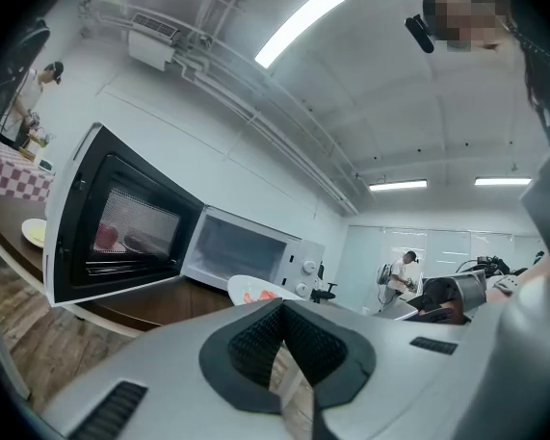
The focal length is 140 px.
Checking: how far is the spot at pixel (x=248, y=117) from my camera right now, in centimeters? The depth is 207.6 centimeters.
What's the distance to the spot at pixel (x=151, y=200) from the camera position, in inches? I'd say 9.2 inches.
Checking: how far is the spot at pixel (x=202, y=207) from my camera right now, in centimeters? I'd say 41.6 centimeters.
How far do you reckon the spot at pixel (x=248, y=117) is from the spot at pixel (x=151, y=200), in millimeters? Somewhere around 2450 millimeters.
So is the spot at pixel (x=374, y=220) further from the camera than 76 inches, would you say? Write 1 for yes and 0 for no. 1
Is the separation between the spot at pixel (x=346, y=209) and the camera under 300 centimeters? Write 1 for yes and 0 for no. 0
